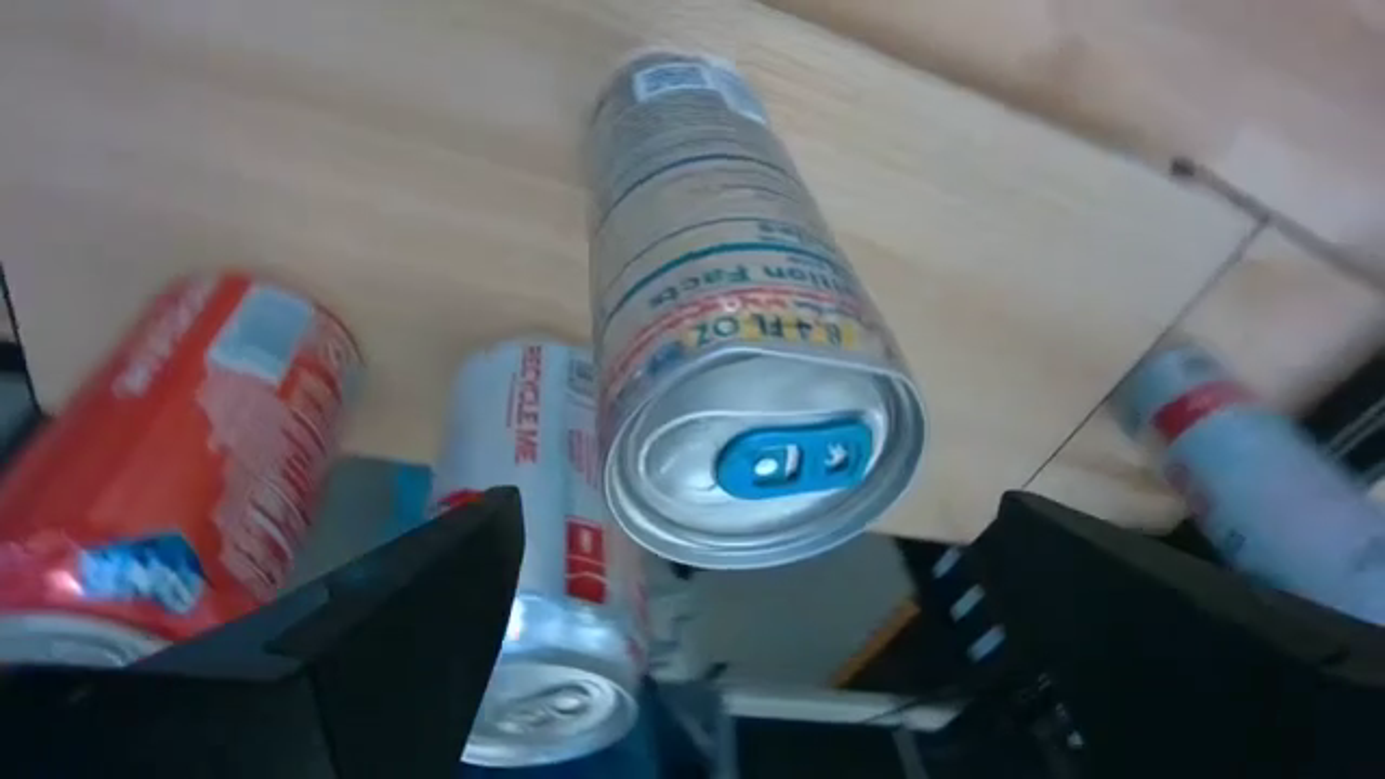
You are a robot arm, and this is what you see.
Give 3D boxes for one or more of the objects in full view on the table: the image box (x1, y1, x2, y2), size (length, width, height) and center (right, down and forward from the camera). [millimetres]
- silver soda can: [586, 52, 926, 569], [51, 49, 136], [2, -33, 161] mm

